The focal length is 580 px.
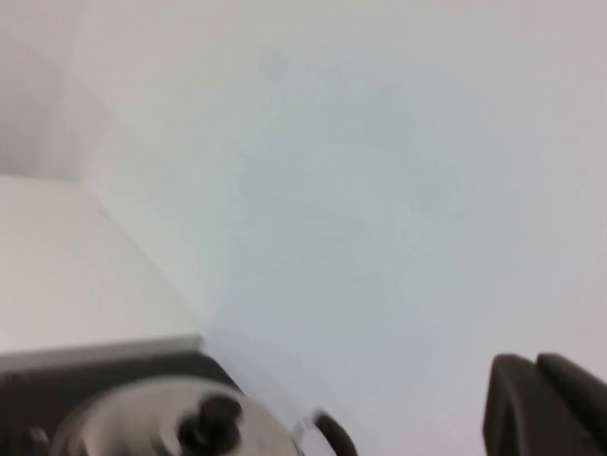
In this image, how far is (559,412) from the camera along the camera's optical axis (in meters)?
0.091

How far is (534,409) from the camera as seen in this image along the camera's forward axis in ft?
0.301

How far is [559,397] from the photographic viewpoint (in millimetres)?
96

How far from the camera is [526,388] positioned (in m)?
0.098

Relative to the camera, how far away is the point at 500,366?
110 millimetres

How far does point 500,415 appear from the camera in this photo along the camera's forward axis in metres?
0.108

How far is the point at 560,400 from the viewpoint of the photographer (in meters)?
0.095

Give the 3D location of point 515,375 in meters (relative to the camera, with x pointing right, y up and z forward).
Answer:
(0.038, -0.026, 0.104)

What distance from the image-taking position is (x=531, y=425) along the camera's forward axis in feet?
0.288

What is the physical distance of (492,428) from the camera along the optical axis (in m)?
0.114
